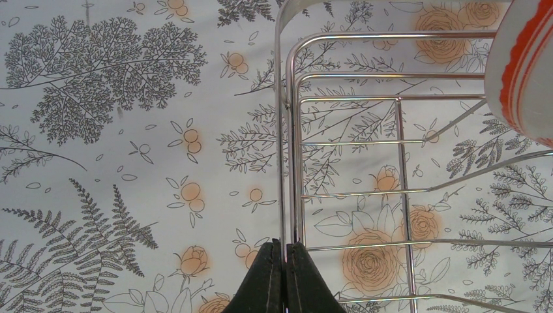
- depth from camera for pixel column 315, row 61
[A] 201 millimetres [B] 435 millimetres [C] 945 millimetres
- A
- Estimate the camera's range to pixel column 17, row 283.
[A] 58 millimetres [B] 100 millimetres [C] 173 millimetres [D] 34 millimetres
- C
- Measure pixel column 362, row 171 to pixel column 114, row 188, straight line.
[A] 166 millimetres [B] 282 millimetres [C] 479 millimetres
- A
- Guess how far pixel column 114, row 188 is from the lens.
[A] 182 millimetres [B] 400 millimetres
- A
